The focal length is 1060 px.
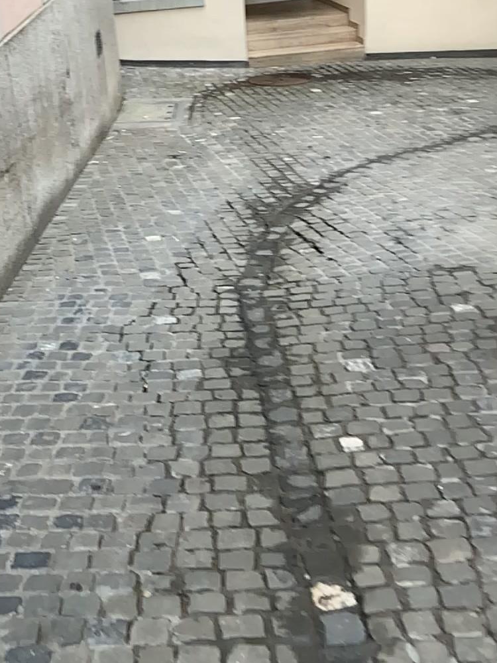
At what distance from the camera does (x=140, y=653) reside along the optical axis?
98.8 inches

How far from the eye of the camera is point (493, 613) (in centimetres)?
260

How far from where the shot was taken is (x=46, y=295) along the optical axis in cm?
492

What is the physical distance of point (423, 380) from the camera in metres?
3.89

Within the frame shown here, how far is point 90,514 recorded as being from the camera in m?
3.11

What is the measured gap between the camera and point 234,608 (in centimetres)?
267

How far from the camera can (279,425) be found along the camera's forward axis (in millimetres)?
3630

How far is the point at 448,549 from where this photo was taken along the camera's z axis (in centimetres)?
287

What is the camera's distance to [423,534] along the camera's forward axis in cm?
294
